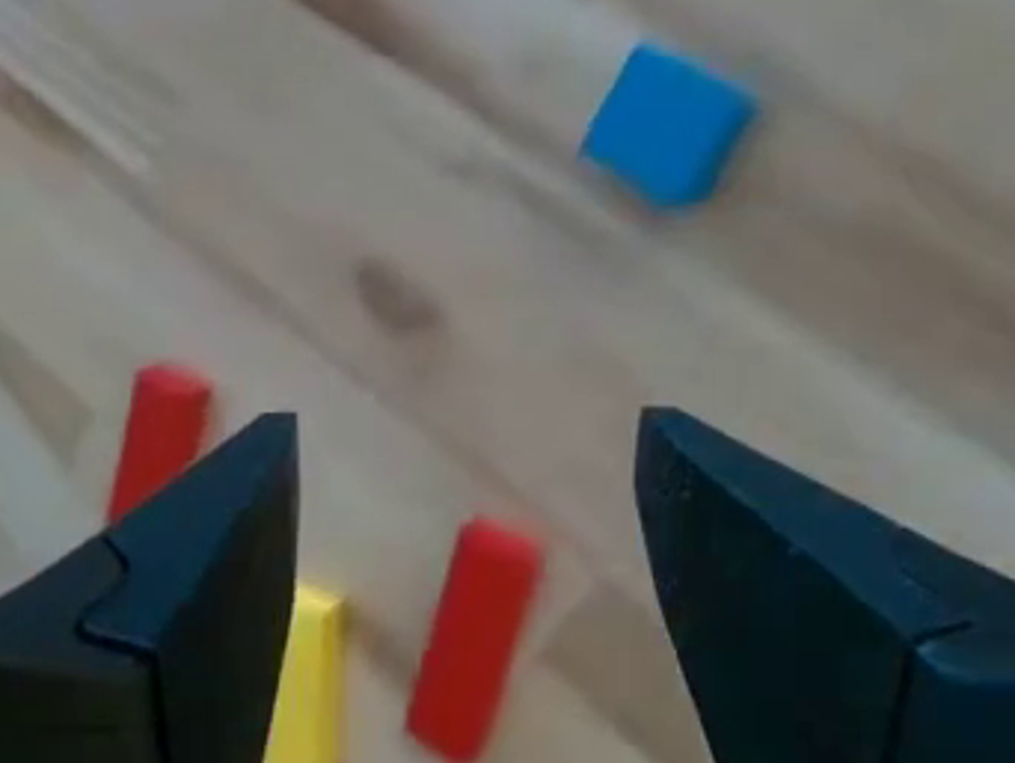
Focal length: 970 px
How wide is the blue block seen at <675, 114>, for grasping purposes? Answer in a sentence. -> The span of the blue block seen at <675, 114> from edge to edge is 1.3 in.
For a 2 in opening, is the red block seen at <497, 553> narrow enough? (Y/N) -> Y.
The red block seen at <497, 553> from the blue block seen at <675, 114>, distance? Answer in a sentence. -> The real-world distance between the red block seen at <497, 553> and the blue block seen at <675, 114> is approximately 5.6 in.
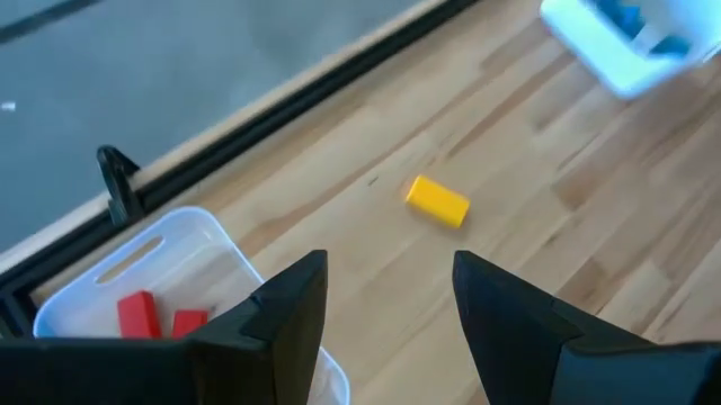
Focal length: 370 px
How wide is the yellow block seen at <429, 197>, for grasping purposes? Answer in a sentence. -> The span of the yellow block seen at <429, 197> from edge to edge is 1.2 in.
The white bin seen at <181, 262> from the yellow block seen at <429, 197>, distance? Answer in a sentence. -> The real-world distance between the white bin seen at <181, 262> and the yellow block seen at <429, 197> is approximately 9.9 in.
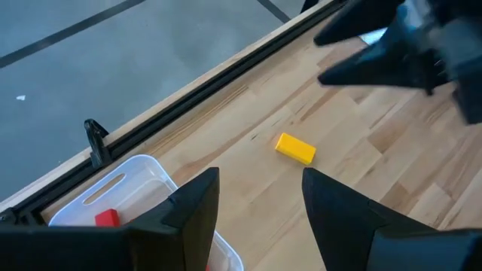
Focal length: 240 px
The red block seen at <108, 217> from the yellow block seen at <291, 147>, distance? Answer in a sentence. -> The real-world distance between the red block seen at <108, 217> and the yellow block seen at <291, 147> is approximately 11.3 in.
